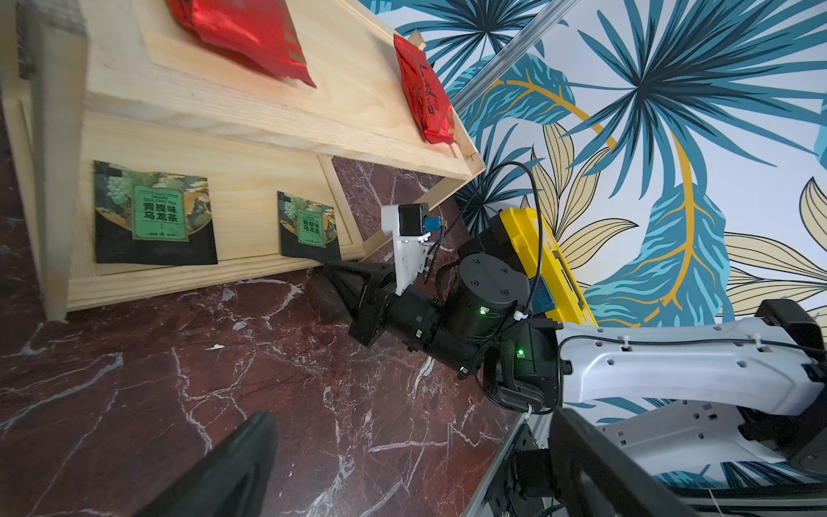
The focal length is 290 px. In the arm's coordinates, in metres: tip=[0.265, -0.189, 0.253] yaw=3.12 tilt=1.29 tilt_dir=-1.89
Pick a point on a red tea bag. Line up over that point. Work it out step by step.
Red tea bag: pixel (426, 95)
Going straight down, the gripper lands at: (190, 474)
Error right in the image ≈ 0.016 m
Error up in the image ≈ 0.256 m
Image right, in the arm's axes = (cos(yaw), sin(yaw)) = (cos(3.12), sin(3.12)) = (-1.000, 0.022)
Image up, in the arm's axes = (-sin(yaw), cos(yaw)) = (-0.022, -1.000)
Move = error right × image right + error up × image up = 0.016 × (-1.000, 0.022) + 0.256 × (-0.022, -1.000) = (-0.022, -0.256) m
Target = tip + move = (0.265, -0.189) + (-0.022, -0.256) = (0.243, -0.445) m
Distance to move = √((-0.022)² + (-0.256)²) = 0.257 m
Lined up before the move (within 0.02 m)? 0.257 ≥ 0.02, so no
